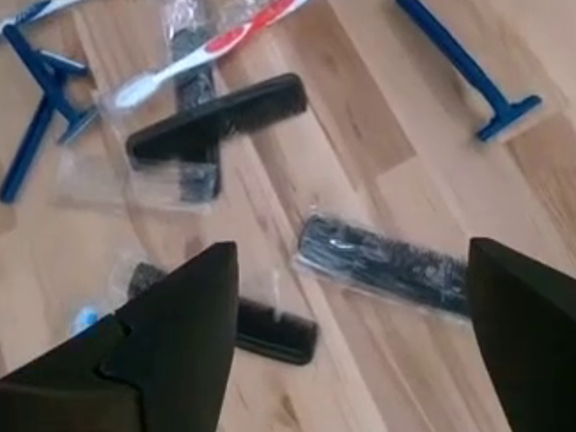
1. If a detector's box for the razors seen at [465, 66] landed squarely on the toothbrushes seen at [211, 45], is the box displaced to the left or right of where it belongs?
A. right
B. left
B
2. If the toothbrushes seen at [211, 45] is to end up where the razors seen at [465, 66] is now, must it go right or left in the camera view?
A. left
B. right
B
3. If the image is covered over from the bottom upward, is the toothbrushes seen at [211, 45] hidden before the combs seen at [217, 123]?
A. no
B. yes
A
